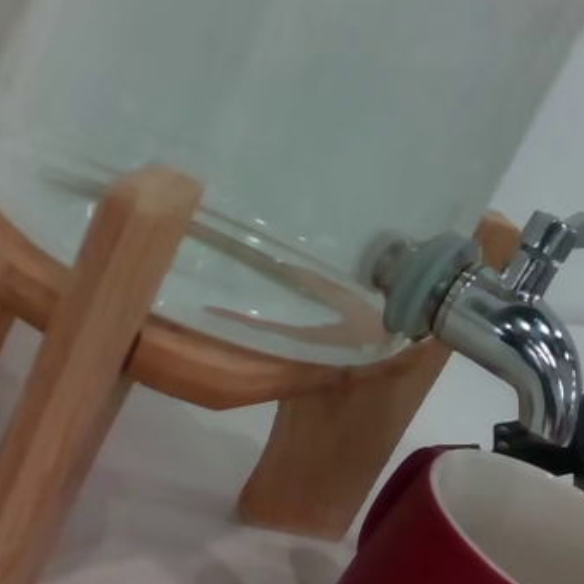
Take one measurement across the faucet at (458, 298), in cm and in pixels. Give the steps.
Physical span ≈ 5.0 cm
Opposite edges: (371, 278), (562, 323)
Span in the image = √((562 - 371)² + (323 - 278)²) = 196 px
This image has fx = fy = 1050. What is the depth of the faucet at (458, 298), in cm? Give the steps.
Depth = focal length × physical span / span in the image = 1050 × 5.0 / 196 = 26.8 cm
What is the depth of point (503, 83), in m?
0.263
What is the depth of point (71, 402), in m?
0.230
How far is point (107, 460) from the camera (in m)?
0.380
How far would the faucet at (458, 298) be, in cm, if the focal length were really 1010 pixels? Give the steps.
Depth = focal length × physical span / span in the image = 1010 × 5.0 / 196 = 25.8 cm
